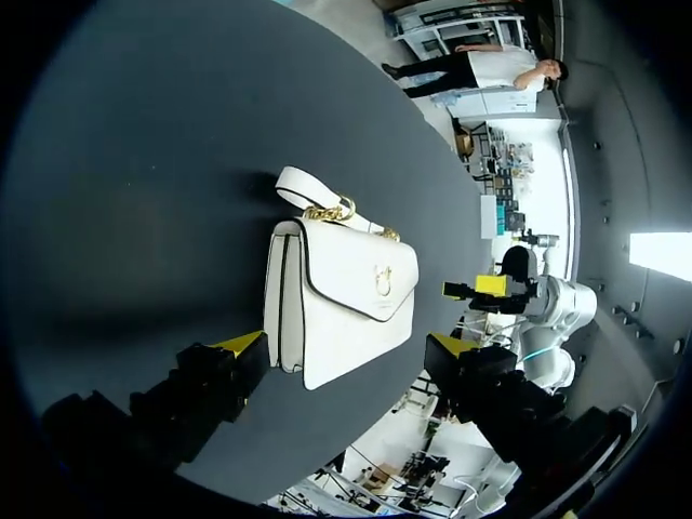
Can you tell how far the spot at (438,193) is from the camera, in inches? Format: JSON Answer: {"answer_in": 21.5}
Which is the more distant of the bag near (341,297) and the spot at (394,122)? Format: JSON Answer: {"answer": "spot at (394,122)"}
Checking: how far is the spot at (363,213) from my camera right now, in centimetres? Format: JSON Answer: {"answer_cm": 29.9}
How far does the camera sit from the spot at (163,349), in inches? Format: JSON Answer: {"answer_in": 4.8}
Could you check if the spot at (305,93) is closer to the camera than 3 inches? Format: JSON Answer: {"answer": false}
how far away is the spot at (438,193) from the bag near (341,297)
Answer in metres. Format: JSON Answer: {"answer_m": 0.482}
